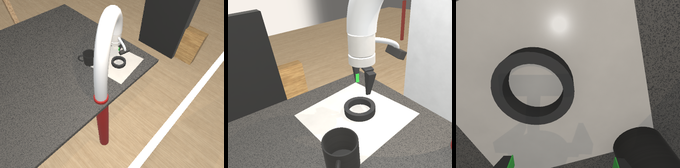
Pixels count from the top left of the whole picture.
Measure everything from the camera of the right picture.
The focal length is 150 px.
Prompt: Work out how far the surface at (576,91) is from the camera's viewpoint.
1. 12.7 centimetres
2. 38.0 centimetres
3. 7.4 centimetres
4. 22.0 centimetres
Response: 4

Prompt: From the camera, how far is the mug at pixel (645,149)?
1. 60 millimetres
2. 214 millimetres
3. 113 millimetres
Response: 2

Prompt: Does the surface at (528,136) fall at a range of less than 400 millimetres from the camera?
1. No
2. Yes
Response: 2

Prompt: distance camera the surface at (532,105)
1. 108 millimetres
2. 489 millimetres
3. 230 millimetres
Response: 3

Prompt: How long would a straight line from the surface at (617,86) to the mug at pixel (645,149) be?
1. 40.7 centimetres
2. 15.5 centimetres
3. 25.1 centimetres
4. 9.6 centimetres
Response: 4

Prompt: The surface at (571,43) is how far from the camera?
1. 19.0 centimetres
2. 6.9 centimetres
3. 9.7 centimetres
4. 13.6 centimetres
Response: 1

